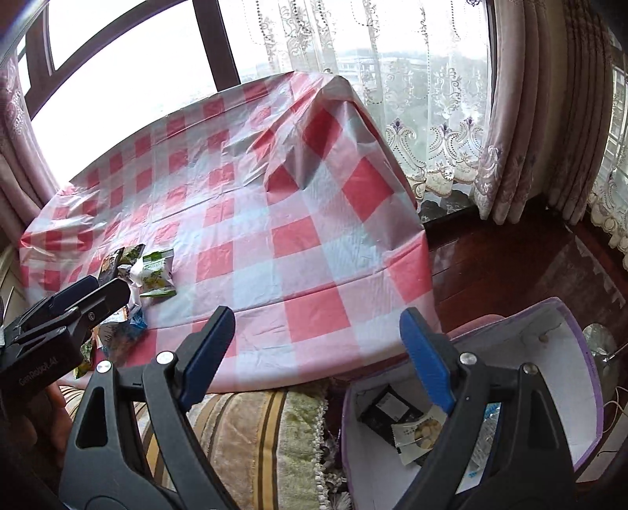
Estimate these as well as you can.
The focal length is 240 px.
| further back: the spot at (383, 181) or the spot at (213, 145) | The spot at (213, 145). |
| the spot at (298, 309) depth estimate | 233 mm. |
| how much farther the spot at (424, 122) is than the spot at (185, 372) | 726 mm. |
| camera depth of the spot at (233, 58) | 557 mm. |
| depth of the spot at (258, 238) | 316 mm. |
